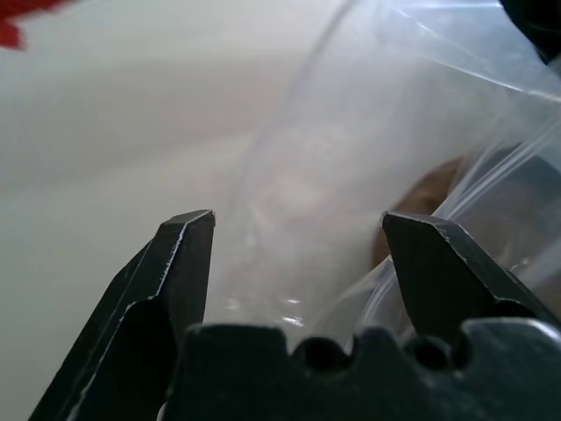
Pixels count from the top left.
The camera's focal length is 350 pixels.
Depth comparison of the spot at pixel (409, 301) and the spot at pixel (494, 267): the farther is the spot at pixel (409, 301).
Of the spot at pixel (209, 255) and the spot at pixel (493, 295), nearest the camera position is the spot at pixel (493, 295).
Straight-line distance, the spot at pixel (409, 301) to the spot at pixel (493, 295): 1.1 in.
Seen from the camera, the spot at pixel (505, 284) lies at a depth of 2.4 in.
